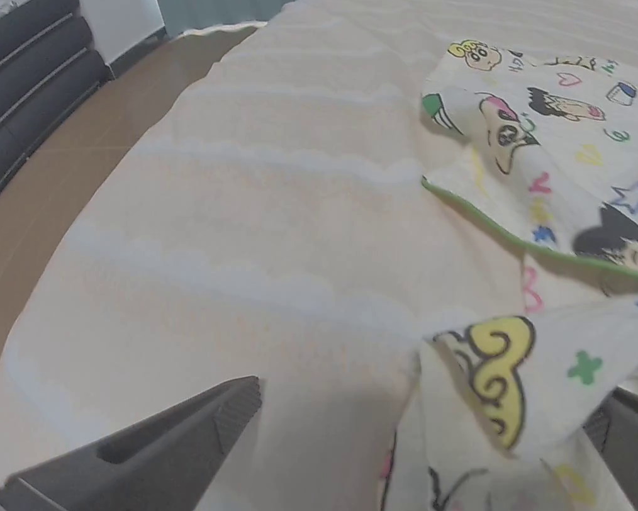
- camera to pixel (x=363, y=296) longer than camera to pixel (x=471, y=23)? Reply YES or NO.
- NO
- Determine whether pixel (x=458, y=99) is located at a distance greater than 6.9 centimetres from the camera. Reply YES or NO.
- YES
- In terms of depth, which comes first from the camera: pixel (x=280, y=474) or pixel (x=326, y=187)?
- pixel (x=280, y=474)
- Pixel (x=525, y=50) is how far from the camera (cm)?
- 24.1 centimetres
